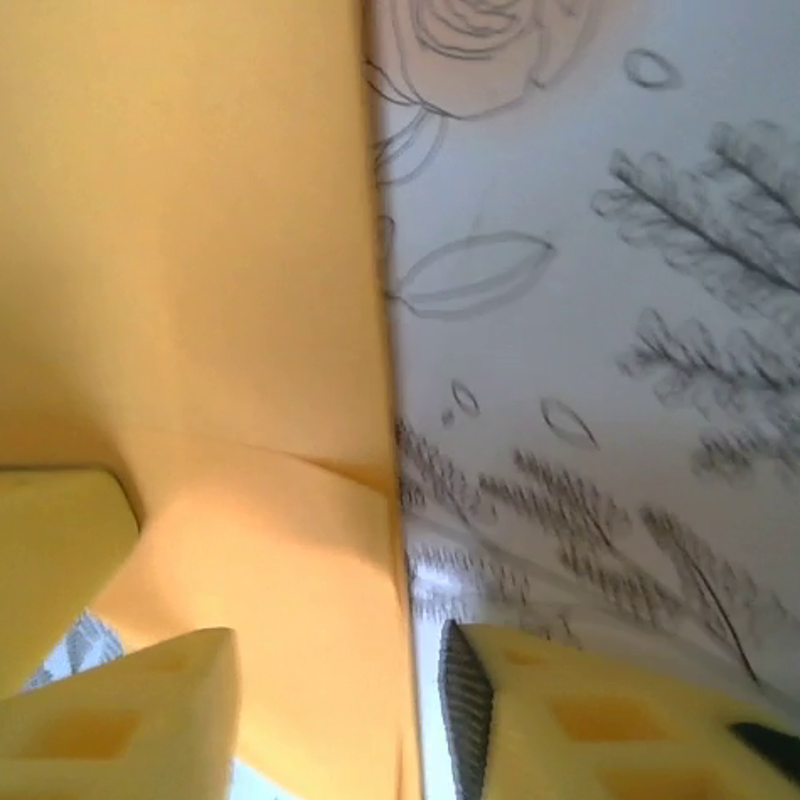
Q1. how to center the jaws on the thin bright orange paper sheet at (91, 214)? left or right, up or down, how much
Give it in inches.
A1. About 1.5 inches to the left and 2.2 inches up.

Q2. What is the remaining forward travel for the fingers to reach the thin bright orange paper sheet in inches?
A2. 1.3 inches along the approach axis.

